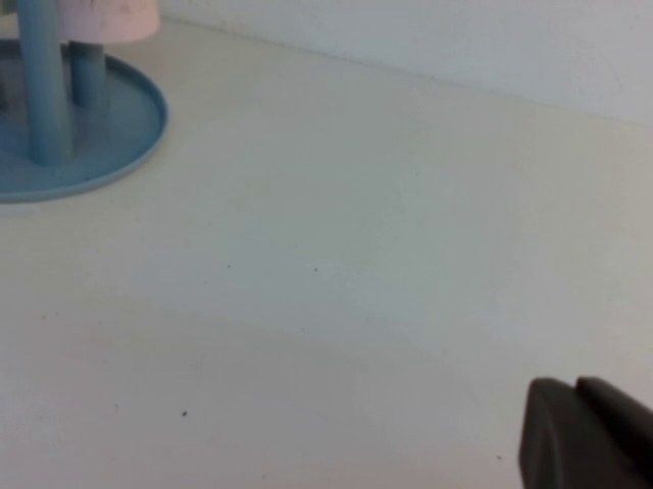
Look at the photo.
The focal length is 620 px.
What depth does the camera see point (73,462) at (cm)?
Its depth is about 24.9 cm.
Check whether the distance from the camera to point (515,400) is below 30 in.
Yes.
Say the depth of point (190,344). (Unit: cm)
Roughly 30.2 cm from the viewpoint.
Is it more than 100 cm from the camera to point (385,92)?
No.
